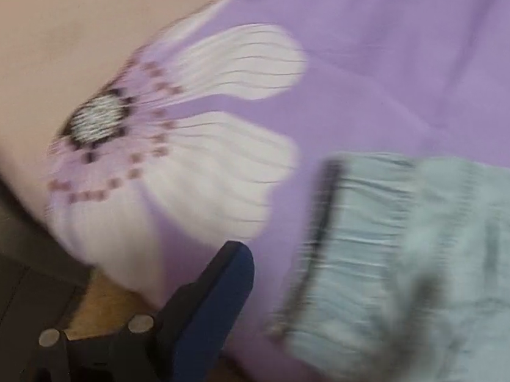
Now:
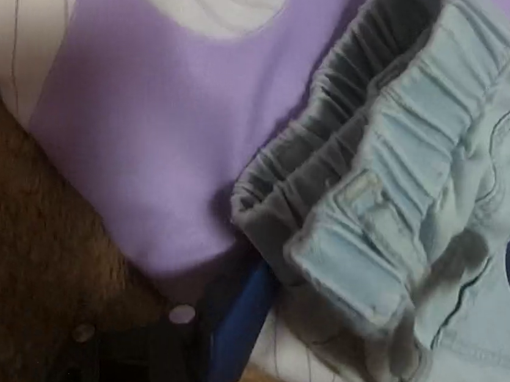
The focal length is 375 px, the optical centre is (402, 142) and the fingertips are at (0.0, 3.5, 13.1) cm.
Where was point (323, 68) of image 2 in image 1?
[304, 244]
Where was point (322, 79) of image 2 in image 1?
[305, 251]
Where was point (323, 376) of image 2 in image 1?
out of view
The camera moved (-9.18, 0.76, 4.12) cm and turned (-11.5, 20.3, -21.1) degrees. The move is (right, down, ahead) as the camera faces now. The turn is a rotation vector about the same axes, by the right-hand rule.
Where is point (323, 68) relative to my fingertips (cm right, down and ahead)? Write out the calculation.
Same point in image 1: (304, 244)
Lens distortion: small
Without the rotation = (304, 244) rotated by (11.5, -20.3, 21.1) degrees = (125, 103)
Shift in x = 125 - 323 = -198 px
Pixels from centre = 125 - 402 = -277 px
Depth = (focal length · move right - pixels from centre · move ahead) / shift = (375 · (-9.18) - (-277) · 4.12) / (-198) = (-3442.5 - (-1141.24)) / (-198) = -2301.26 / (-198) = 11.6 cm
Right of the camera = (x - centre x) · depth / focal length = (323 - 402) · 11.6 / 375 = -2.4 cm
Down from the camera = (y - centre y) · depth / focal length = (68 - 142) · 11.6 / 375 = -2.3 cm
Offset = (right, down, depth) - fingertips = (-2.4, -2.3, 11.6) - (0.0, 3.5, 13.1) = (-2.4, -5.8, -1.5) cm
Is that point where the fingertips would close? no
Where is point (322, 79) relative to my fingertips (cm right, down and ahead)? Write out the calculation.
Same point in image 1: (305, 251)
Lens distortion: small
Without the rotation = (305, 251) rotated by (11.5, -20.3, 21.1) degrees = (124, 111)
Shift in x = 124 - 322 = -198 px
Pixels from centre = 124 - 402 = -278 px
Depth = (focal length · move right - pixels from centre · move ahead) / shift = (375 · (-9.18) - (-278) · 4.12) / (-198) = (-3442.5 - (-1145.36)) / (-198) = -2297.14 / (-198) = 11.6 cm
Right of the camera = (x - centre x) · depth / focal length = (322 - 402) · 11.6 / 375 = -2.5 cm
Down from the camera = (y - centre y) · depth / focal length = (79 - 142) · 11.6 / 375 = -1.9 cm
Offset = (right, down, depth) - fingertips = (-2.5, -1.9, 11.6) - (0.0, 3.5, 13.1) = (-2.5, -5.4, -1.5) cm
Is that point where the fingertips would close? no
